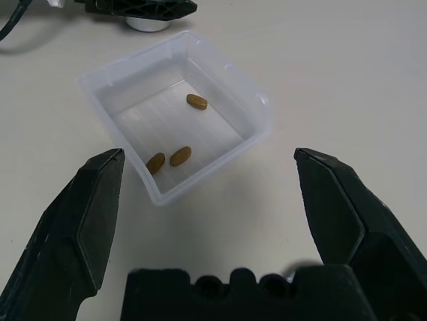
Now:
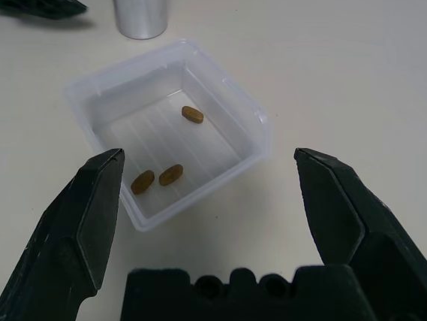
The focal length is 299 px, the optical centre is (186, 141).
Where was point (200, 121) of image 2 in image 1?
[204, 107]
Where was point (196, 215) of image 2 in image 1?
[205, 191]
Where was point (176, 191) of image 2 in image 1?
[185, 170]
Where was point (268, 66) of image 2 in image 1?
[267, 53]
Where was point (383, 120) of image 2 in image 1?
[377, 99]
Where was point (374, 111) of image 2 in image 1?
[368, 91]
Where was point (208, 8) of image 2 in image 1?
[208, 0]
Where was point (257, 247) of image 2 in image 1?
[260, 217]
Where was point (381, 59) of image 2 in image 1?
[375, 42]
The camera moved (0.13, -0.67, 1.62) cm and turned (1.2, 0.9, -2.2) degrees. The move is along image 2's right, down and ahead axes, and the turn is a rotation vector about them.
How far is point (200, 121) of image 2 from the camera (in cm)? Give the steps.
Match in image 1: (204, 107)
Lens distortion: small
Without the rotation = (204, 107) rotated by (-1.2, -0.9, 2.2) degrees = (200, 114)
Parallax in y = 114 − 121 = -7 px, too small to triangulate
Estimated depth ≈ 20.6 cm
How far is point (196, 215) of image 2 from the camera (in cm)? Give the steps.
Match in image 1: (205, 191)
Lens distortion: small
Without the rotation = (205, 191) rotated by (-1.2, -0.9, 2.2) degrees = (198, 198)
Parallax in y = 198 − 215 = -17 px
Pixels from centre = 198 − 141 = 57 px
Depth = (focal length × move down − pixels from centre × move ahead) / parallax = (299 × (-0.67) − 57 × 1.62) / (-17) = (-200.33 − 92.34) / (-17) = -292.67 / (-17) = 17.2 cm
